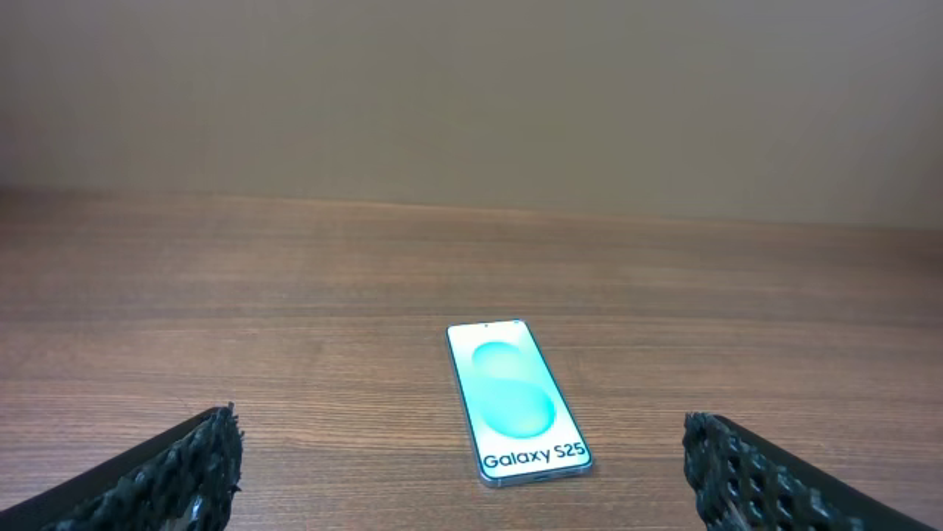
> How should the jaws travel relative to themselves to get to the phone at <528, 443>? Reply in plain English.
3.5 cm right, 15.3 cm down and 14.4 cm forward from the fingertips.
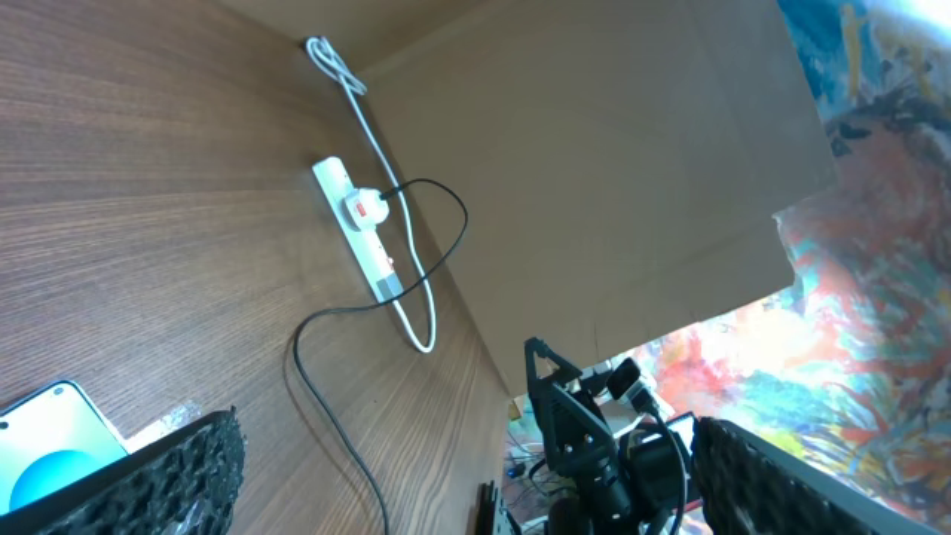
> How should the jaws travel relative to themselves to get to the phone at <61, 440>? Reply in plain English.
19.4 cm left, 9.9 cm down and 9.4 cm forward from the fingertips.
